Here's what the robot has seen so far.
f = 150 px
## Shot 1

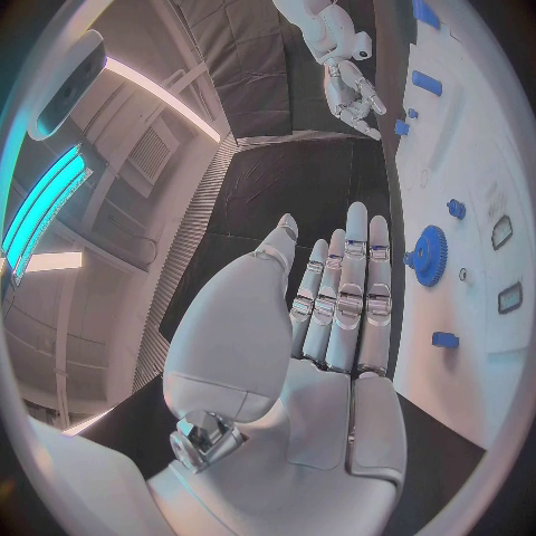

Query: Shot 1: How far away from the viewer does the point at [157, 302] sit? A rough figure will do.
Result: approximately 1.3 m
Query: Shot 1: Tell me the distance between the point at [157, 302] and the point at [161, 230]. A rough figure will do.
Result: approximately 0.8 m
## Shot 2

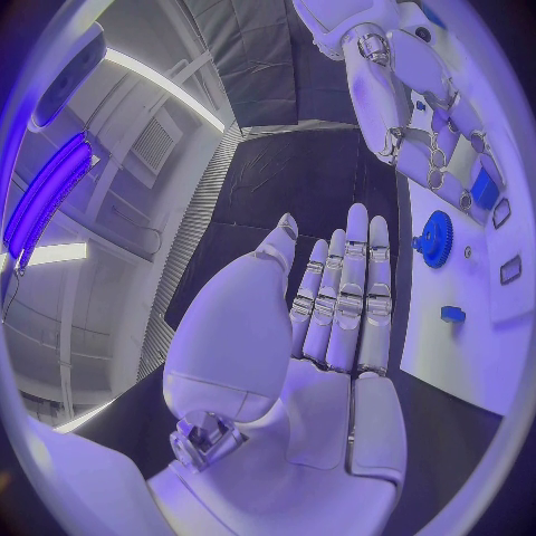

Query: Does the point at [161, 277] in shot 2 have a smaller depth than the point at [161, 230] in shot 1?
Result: yes
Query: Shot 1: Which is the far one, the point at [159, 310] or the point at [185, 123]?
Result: the point at [185, 123]
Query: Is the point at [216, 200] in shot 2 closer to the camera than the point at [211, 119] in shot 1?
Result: yes
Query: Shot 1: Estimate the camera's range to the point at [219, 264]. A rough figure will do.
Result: approximately 1.0 m
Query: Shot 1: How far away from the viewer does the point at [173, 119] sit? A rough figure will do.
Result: approximately 1.6 m
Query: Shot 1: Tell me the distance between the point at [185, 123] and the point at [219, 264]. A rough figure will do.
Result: approximately 2.2 m
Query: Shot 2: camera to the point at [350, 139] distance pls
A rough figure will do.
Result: approximately 0.8 m
